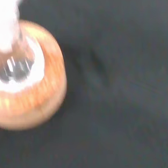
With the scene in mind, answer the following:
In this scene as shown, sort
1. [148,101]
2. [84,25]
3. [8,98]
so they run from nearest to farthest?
[8,98] → [148,101] → [84,25]

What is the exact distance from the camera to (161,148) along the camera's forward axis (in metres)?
0.281

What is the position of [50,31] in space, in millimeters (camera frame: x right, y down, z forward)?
(-32, -50, 336)

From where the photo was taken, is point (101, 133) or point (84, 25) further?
point (84, 25)

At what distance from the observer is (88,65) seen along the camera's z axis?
0.318 metres

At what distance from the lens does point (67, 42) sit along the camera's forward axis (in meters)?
0.330

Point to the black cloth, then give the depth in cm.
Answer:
(145, 123), 29.1 cm

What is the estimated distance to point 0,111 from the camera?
0.270 m

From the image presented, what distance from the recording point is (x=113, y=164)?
27.6 centimetres

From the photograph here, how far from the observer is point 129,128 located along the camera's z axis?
0.290 meters

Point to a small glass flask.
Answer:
(10, 65)

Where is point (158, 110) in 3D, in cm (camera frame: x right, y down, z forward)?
(6.2, 2.2, 29.6)

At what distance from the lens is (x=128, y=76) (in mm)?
312

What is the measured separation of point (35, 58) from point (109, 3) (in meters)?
0.119

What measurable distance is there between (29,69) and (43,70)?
0.011m

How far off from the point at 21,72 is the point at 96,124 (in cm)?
7.5

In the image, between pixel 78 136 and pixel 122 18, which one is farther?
pixel 122 18

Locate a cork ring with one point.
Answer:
(14,88)

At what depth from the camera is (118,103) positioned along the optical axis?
0.300 metres

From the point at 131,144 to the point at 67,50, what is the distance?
0.340ft
